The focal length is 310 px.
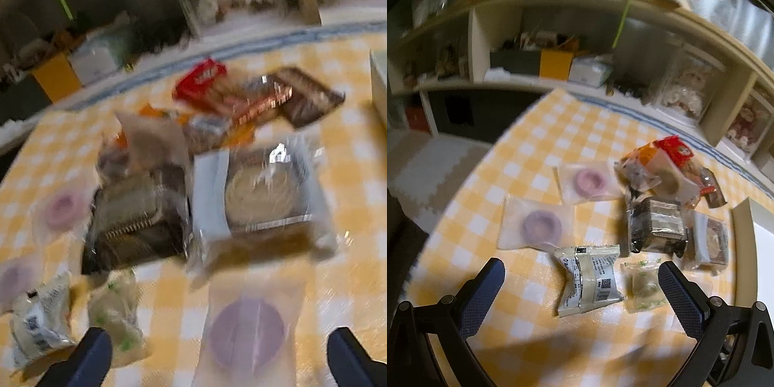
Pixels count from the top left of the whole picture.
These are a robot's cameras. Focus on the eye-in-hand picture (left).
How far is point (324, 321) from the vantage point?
0.14 m

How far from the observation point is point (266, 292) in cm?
16.4

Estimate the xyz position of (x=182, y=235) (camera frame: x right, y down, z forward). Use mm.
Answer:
(-7, 26, 193)

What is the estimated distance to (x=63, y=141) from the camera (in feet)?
1.23

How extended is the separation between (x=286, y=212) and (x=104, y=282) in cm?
13.4

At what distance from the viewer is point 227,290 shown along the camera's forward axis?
0.17m

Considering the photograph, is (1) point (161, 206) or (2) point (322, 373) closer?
(2) point (322, 373)

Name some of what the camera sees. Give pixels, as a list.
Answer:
- clear wrapper (250, 334)

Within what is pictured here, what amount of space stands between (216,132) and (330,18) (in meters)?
0.29

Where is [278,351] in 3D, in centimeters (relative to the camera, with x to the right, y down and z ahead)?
(4.3, 8.0, 14.0)

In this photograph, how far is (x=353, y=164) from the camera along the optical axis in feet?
0.64

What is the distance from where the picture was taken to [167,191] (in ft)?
0.67

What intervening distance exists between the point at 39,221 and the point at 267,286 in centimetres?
23.0

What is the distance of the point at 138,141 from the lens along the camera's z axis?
24.6cm

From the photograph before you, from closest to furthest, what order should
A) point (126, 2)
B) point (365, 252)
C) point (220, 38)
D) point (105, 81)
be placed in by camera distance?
point (365, 252), point (220, 38), point (105, 81), point (126, 2)

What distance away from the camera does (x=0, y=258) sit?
27.4cm

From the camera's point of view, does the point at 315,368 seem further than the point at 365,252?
No

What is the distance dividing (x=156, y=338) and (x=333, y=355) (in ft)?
0.37
